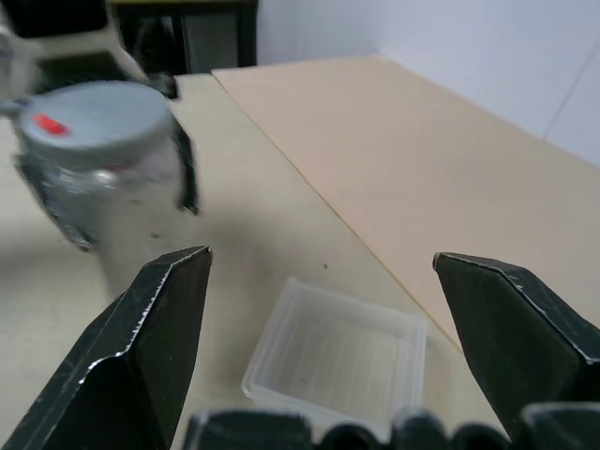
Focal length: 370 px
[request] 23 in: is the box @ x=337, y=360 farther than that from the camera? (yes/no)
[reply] no
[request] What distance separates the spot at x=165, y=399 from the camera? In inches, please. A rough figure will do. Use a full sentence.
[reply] The camera is separated from the spot at x=165, y=399 by 3 in.
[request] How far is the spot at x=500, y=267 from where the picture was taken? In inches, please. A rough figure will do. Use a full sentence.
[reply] Along the camera's viewing axis, the spot at x=500, y=267 is 3 in out.
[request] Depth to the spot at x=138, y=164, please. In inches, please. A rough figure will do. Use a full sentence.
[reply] The distance between the camera and the spot at x=138, y=164 comes out to 5 in.
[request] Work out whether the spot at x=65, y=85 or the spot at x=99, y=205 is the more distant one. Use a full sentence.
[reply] Of the spot at x=65, y=85 and the spot at x=99, y=205, the more remote from the camera is the spot at x=65, y=85.
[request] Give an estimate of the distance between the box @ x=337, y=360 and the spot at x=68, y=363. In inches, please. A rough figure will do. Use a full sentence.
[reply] The 3D distance between the box @ x=337, y=360 and the spot at x=68, y=363 comes to 9 in.
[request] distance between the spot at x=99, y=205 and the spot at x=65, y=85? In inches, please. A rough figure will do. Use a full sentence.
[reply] The spot at x=99, y=205 and the spot at x=65, y=85 sit about 3 in from each other.
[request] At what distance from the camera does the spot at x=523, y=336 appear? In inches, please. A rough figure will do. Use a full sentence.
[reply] The estimated depth of the spot at x=523, y=336 from the camera is 3 in.
